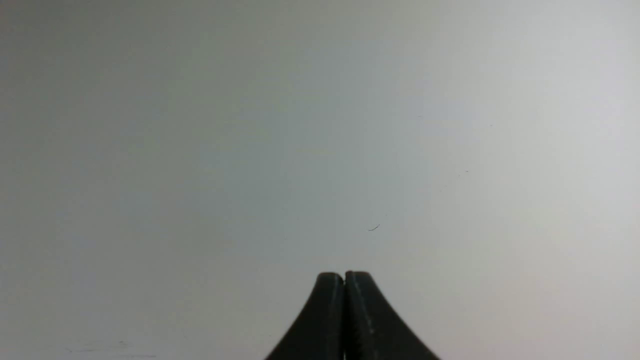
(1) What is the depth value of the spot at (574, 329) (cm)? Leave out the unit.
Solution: 40.7
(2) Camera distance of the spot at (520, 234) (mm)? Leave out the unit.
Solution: 409
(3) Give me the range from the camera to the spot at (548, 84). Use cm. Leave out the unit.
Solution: 42.0
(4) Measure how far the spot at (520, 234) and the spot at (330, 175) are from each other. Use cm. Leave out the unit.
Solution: 17.9
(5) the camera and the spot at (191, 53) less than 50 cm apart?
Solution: Yes.
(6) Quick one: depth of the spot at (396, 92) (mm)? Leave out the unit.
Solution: 409
